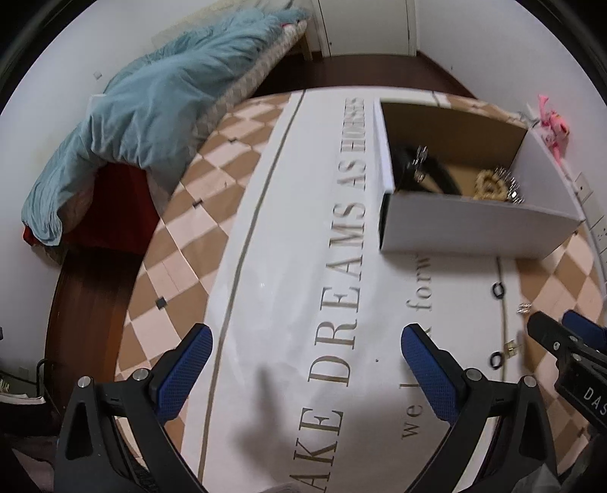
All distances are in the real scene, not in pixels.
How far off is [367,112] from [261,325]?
0.975 ft

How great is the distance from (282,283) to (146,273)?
164 millimetres

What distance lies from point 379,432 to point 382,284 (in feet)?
0.352

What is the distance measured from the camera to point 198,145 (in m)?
0.377

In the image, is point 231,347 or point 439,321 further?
point 231,347

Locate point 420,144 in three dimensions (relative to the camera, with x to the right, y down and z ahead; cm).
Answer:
(11.5, -11.4, 19.3)

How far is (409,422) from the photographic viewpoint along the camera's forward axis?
11.6 centimetres

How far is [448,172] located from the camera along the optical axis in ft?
0.582

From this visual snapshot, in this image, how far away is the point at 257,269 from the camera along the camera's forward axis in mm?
191

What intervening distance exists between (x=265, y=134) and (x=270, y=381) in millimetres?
292

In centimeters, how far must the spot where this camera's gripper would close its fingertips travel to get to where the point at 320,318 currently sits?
3.5

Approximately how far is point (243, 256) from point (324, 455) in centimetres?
17.3

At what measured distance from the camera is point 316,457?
0.116m

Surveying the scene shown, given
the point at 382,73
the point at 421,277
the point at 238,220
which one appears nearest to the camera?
the point at 421,277

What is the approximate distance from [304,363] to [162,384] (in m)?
0.106

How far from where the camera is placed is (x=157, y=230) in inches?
9.56

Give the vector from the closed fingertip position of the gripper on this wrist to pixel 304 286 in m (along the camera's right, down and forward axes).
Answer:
(-0.001, -0.013, 0.046)

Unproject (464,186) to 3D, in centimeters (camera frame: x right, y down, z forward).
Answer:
(15.9, -7.1, 18.5)

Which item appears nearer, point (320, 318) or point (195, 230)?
point (320, 318)

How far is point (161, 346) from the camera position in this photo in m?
0.174

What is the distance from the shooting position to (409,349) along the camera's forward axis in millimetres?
98

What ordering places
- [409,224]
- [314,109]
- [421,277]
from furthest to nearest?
[314,109], [421,277], [409,224]

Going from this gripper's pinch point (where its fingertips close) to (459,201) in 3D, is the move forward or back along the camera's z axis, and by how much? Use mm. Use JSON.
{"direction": "back", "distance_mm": 25}

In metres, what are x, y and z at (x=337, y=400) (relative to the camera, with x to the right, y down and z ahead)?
(0.021, 0.095, 0.134)

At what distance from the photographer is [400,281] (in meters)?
0.163

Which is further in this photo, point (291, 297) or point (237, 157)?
point (237, 157)

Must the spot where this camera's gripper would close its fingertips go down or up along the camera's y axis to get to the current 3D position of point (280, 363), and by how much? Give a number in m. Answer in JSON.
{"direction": "down", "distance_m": 0.040}
